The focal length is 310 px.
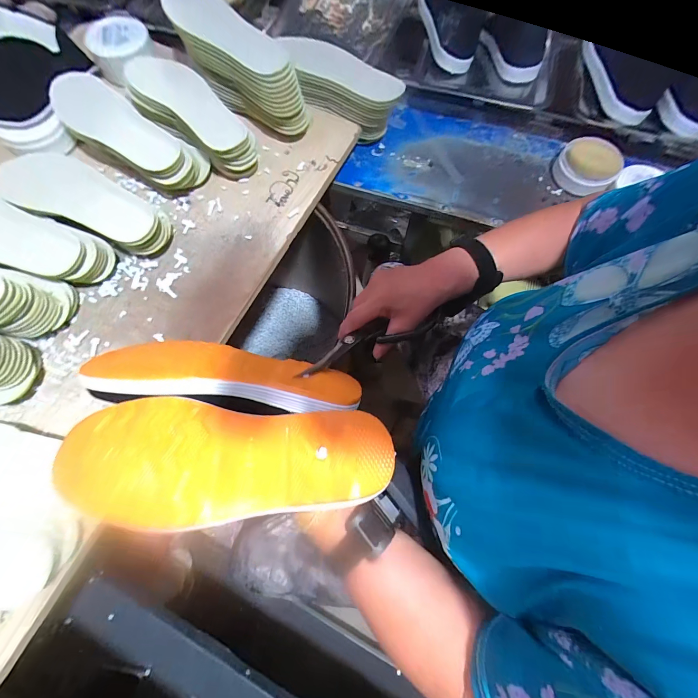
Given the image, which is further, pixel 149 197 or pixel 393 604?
pixel 149 197

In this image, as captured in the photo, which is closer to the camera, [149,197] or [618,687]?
[618,687]

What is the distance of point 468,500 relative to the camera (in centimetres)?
21.8

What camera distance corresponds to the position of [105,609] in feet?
1.604

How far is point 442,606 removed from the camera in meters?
0.237

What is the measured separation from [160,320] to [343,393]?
1.000 feet

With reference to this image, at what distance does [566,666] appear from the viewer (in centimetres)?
15.8

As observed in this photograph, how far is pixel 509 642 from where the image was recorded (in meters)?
0.201

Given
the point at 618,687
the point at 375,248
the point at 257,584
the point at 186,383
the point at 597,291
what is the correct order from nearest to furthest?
the point at 618,687 < the point at 597,291 < the point at 186,383 < the point at 257,584 < the point at 375,248

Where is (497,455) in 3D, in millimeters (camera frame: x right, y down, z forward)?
(100, 72, 208)

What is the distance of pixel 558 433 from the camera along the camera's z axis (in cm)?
18.4

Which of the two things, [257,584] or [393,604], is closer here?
[393,604]

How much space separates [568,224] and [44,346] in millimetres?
674

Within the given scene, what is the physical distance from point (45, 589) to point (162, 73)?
73.9 cm

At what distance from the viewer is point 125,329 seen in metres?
0.429

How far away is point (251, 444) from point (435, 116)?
2.460 ft

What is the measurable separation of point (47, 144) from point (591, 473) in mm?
810

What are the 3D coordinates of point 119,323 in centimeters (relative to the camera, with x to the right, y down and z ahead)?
(-32.0, -3.6, 43.0)

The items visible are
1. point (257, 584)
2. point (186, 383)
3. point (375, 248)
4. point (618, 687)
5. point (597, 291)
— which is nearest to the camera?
point (618, 687)

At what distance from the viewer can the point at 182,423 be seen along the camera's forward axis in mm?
240

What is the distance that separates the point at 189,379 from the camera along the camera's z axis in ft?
0.862

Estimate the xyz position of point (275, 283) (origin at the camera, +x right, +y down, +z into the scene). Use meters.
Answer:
(-0.222, -0.196, 0.929)

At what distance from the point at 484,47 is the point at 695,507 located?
2.774 feet
